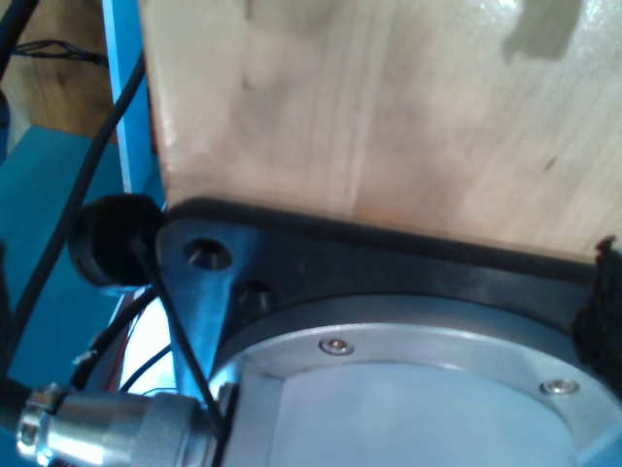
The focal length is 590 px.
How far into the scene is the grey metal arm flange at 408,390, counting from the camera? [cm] Looks like 14.3 cm.
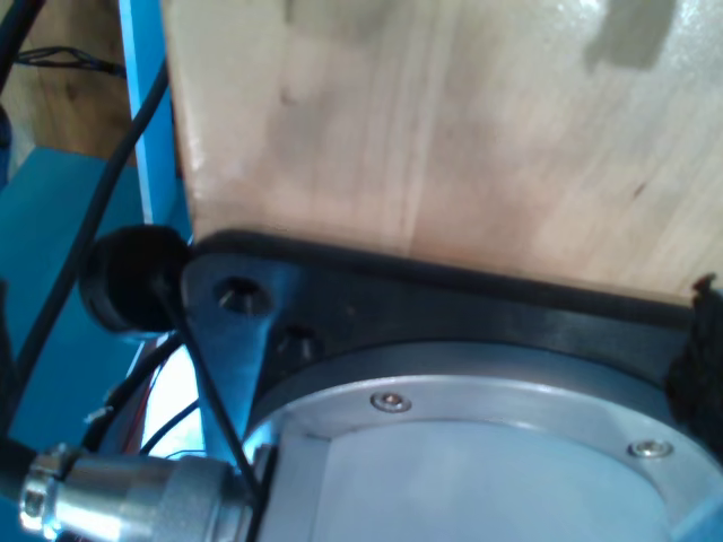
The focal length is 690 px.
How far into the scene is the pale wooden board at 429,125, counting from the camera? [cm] Looks like 11.3 cm.
